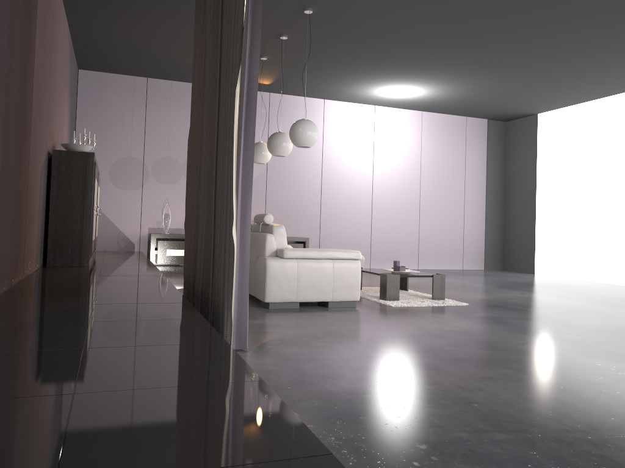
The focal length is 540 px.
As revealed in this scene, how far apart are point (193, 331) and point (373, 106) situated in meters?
8.19

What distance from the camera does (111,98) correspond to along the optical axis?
8324 millimetres

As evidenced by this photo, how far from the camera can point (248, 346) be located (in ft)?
10.8

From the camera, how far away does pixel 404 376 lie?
274 cm

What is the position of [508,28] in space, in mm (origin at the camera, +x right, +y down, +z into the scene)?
(2159, -1972, 5967)

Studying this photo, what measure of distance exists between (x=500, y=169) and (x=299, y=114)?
14.3 feet

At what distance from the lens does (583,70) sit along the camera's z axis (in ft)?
24.3

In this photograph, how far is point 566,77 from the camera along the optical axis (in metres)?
7.71

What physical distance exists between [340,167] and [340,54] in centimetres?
290

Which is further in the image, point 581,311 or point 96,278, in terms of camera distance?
point 581,311

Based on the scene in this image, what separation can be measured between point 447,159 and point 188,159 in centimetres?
699

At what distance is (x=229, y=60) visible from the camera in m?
2.98

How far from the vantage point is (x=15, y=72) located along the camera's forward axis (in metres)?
3.22

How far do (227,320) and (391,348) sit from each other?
46.7 inches

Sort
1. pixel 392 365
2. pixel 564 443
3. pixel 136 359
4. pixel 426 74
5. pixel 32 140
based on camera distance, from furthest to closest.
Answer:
pixel 426 74
pixel 32 140
pixel 392 365
pixel 564 443
pixel 136 359

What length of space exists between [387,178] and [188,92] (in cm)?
383

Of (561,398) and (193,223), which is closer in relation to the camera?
(561,398)

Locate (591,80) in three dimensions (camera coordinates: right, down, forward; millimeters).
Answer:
(4044, -1840, 7846)

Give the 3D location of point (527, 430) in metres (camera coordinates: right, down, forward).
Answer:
(0.82, 0.85, 2.05)

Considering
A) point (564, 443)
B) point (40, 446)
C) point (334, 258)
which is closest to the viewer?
point (40, 446)

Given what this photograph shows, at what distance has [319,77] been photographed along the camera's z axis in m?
8.14

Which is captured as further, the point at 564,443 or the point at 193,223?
the point at 193,223

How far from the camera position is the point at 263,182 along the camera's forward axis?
9.13 meters
